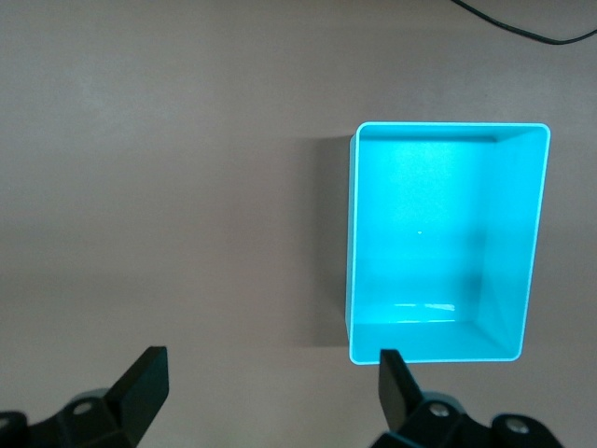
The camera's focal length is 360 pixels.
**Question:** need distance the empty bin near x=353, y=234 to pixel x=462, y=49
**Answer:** 31.1 cm

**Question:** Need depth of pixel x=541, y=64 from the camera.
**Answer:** 51.5 cm

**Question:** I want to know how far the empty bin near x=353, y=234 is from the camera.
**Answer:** 46.1 cm

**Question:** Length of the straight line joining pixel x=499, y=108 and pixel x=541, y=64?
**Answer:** 8.2 cm

